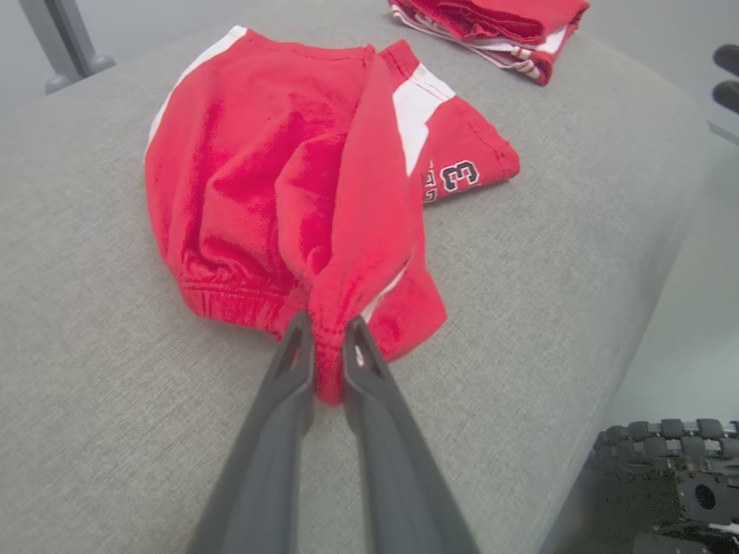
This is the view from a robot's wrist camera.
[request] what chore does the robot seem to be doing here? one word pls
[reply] folding
[request] The spot at (540,522) or the spot at (117,422), farther from camera? Reply in plain English.
[reply] The spot at (540,522) lies farther out.
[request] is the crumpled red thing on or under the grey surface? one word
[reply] on
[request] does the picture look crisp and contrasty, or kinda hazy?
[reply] it looks a bit hazy and washed out, with soft detail.
[request] Determine whether the garment near (296,201) is located at a distance greater than 30 cm from the camera. Return a boolean.
[reply] false
[request] In this picture, how far from the camera is the spot at (35,425)? Reply in plain English.
[reply] The depth is 15 cm.
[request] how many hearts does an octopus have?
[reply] three hearts
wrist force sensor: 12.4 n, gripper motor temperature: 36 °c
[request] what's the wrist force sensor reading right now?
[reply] the wrist force sensor reads 12.4 n.
[request] Can you tell how far the spot at (68,203) is from the camera? Reply in plain English.
[reply] Somewhere near 22 cm.
